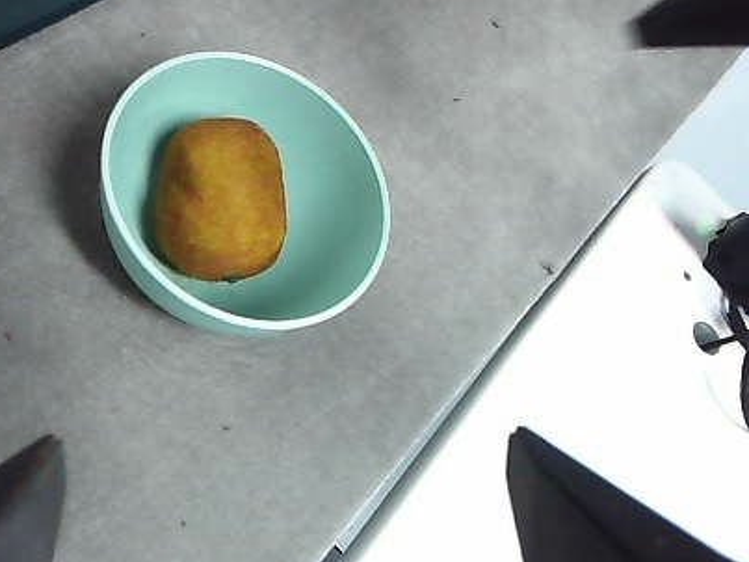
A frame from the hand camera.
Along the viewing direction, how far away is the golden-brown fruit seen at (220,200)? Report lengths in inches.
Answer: about 13.3 in
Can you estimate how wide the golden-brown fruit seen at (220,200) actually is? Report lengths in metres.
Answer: about 0.052 m
